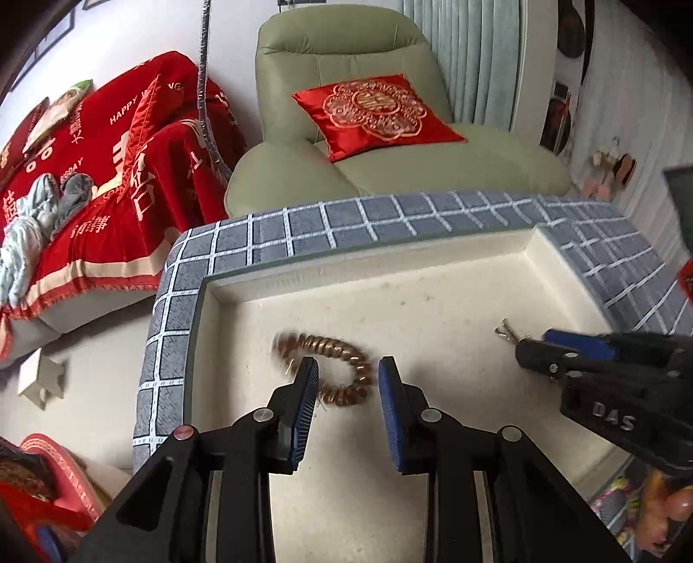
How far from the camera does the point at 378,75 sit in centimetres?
75.2

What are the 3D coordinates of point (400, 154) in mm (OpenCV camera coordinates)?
(126, -354, 593)

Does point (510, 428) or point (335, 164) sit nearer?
point (510, 428)

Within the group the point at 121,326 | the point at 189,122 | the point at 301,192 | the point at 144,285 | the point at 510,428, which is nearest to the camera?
the point at 510,428

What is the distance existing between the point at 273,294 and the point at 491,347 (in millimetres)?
162

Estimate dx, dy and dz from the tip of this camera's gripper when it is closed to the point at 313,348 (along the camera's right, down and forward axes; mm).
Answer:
(-23, -2, 34)

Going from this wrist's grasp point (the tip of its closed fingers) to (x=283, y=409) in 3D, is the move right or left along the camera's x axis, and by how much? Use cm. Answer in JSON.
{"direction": "left", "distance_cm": 2.2}

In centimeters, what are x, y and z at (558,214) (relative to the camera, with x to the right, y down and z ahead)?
(29.2, -11.5, 27.6)

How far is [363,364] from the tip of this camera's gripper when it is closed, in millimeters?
30

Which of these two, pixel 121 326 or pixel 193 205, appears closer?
pixel 193 205

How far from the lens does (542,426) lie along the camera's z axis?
12.3 centimetres

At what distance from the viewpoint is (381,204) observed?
0.278m

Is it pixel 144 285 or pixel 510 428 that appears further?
pixel 144 285

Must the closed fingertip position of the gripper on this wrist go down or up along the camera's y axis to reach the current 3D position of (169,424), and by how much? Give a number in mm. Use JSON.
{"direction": "down", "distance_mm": 51}

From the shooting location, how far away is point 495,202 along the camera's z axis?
285 mm

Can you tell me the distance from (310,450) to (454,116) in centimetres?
132.1

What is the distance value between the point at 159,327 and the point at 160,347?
0.069 feet

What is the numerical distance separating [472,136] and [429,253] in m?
0.767

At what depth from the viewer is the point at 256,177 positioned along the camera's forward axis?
0.481 m

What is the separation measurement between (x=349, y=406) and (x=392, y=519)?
7.1 cm

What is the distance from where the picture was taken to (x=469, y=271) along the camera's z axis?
0.209m

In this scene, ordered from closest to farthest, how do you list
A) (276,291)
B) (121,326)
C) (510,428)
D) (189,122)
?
(510,428) → (276,291) → (189,122) → (121,326)

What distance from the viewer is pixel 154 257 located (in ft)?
1.825

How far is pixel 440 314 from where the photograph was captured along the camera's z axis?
183 millimetres

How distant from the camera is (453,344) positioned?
16.6 cm

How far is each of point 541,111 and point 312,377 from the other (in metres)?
1.442

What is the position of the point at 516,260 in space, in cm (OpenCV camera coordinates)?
(15.8, -3.4, 21.8)
